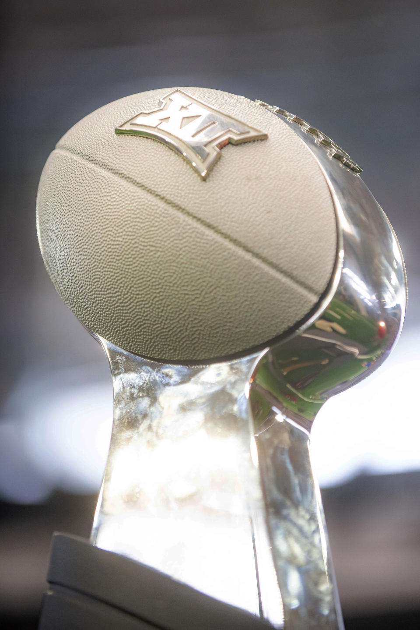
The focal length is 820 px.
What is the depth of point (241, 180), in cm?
50.1
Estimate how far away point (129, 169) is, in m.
0.510
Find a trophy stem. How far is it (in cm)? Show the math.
Location: (185, 477)
Edge pixels: (152, 362), (220, 598)
Size in pixels = sqrt((220 - 152)^2 + (598 - 362)^2) = 246 px
Actual size ≈ 15.5 cm
Depth = focal length * actual size / size in pixels = 820 * 15.5 / 246 = 51.7 cm
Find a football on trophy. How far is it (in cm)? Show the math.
Location: (185, 224)
Edge pixels: (40, 191), (334, 259)
Size in pixels = sqrt((334 - 40)^2 + (259 - 191)^2) = 302 px
Actual size ≈ 18.7 cm
Depth = focal length * actual size / size in pixels = 820 * 18.7 / 302 = 50.8 cm
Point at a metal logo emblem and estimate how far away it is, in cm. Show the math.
Location: (190, 129)
Edge pixels: (120, 125), (264, 139)
Size in pixels = sqrt((264 - 120)^2 + (139 - 125)^2) = 145 px
Actual size ≈ 9.2 cm
Depth = focal length * actual size / size in pixels = 820 * 9.2 / 145 = 52.0 cm
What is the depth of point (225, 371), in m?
0.521
